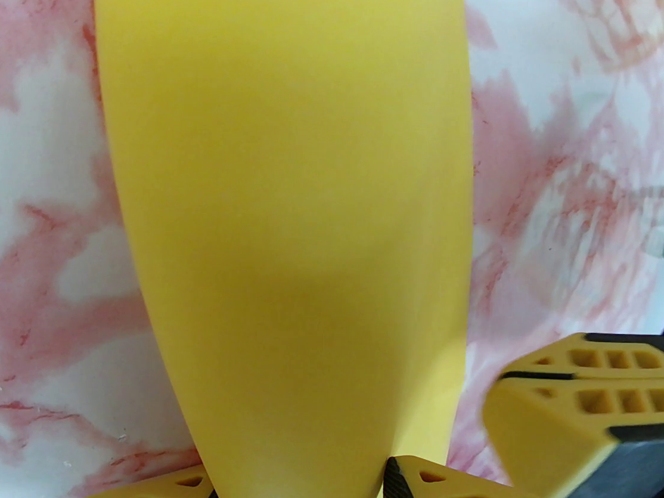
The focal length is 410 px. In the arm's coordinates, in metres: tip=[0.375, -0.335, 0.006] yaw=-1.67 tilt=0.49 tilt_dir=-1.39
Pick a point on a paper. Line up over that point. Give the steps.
Paper: pixel (293, 207)
Where the gripper would land: (283, 461)
Error right in the picture ≈ -0.002 m
Error up in the picture ≈ 0.063 m
Picture right, in the arm's axes = (cos(yaw), sin(yaw)) = (cos(-1.67), sin(-1.67)) = (-0.099, -0.995)
Picture up, in the arm's axes = (-sin(yaw), cos(yaw)) = (0.995, -0.099)
Move = error right · picture right + error up · picture up = -0.002 · (-0.099, -0.995) + 0.063 · (0.995, -0.099) = (0.063, -0.004) m
Target = tip + move = (0.375, -0.335) + (0.063, -0.004) = (0.438, -0.339) m
Distance to move = √(0.063² + (-0.004)²) = 0.063 m
Lined up already (within 0.02 m)? 0.063 ≥ 0.02, so no
